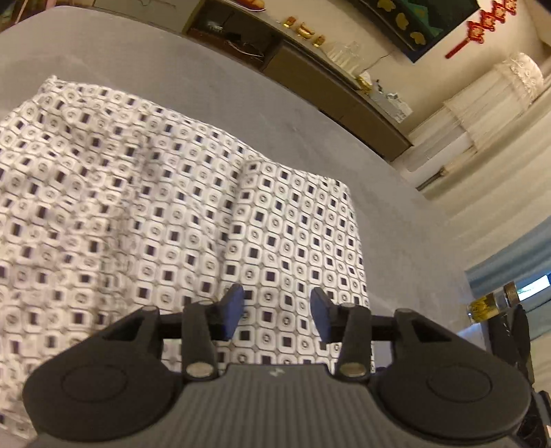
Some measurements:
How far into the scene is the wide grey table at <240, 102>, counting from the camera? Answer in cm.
33.5 centimetres
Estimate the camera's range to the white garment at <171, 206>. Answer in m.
0.168 metres
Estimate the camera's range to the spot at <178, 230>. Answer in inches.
6.4 inches
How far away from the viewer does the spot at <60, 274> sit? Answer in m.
0.094 metres
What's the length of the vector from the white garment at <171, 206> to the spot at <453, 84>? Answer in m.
2.266 metres
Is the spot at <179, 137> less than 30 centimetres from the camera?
yes
